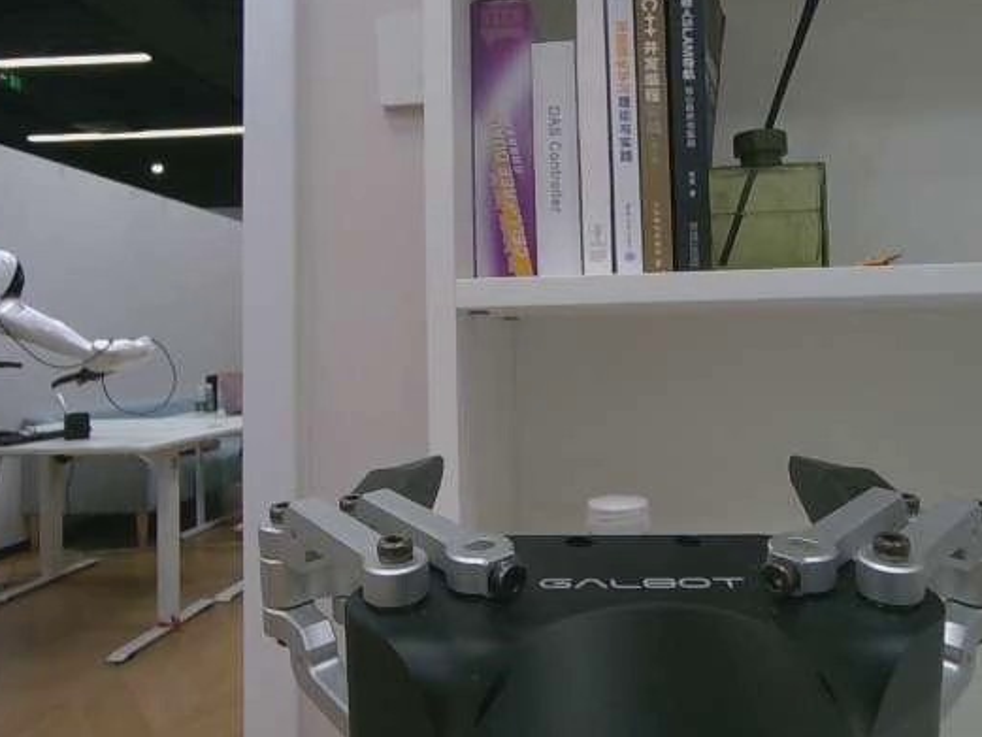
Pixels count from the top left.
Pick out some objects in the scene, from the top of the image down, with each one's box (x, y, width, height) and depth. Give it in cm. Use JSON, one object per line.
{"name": "white book", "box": [532, 41, 50, 234], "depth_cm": 51.3}
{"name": "green glass bottle", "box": [711, 128, 118, 142], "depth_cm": 55.3}

